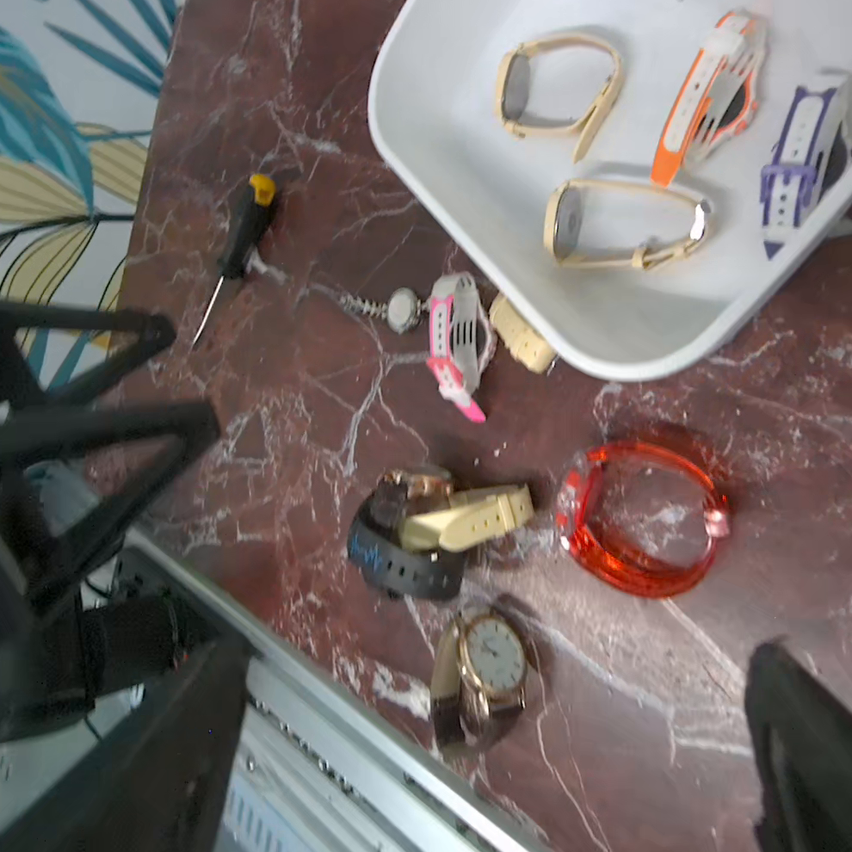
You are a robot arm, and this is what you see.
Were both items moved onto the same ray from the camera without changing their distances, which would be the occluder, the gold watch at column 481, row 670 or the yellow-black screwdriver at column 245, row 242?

the gold watch

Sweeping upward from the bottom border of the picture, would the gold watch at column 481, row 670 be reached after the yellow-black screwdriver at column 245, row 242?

no

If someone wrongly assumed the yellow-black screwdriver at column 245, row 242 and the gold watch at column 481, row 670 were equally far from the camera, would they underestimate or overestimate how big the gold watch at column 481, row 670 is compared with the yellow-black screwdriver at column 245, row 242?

overestimate

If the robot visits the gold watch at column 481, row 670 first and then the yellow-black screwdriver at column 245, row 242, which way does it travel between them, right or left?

left

